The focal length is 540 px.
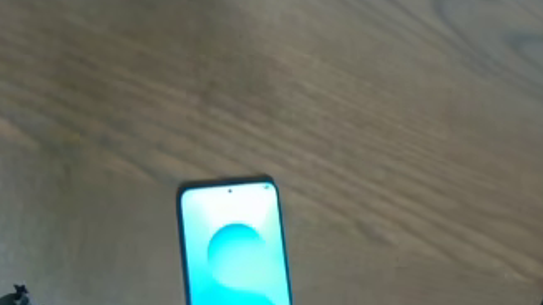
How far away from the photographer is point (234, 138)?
403 mm

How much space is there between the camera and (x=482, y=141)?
1.677 ft

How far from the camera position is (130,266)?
35.6cm

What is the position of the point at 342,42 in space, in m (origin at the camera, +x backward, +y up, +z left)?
(-0.461, 0.095, -0.062)

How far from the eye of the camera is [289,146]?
42.1cm

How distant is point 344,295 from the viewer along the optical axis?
0.417 meters

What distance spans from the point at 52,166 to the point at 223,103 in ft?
0.413

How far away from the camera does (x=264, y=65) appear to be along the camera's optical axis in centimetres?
42.5

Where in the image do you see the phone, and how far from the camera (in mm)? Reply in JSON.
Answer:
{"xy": [239, 299], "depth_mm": 374}

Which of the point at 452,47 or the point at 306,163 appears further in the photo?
the point at 452,47

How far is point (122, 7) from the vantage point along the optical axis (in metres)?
0.385

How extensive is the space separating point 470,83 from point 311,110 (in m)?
0.186

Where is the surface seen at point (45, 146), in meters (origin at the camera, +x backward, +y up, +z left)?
(-0.347, 0.004, 0.142)

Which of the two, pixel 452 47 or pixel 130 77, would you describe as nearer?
pixel 130 77

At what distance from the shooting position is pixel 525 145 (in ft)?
1.763

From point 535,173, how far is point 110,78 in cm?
41.8

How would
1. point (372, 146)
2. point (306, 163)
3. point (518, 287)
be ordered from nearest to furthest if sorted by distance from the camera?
point (306, 163), point (372, 146), point (518, 287)

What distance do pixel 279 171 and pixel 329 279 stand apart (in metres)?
0.091
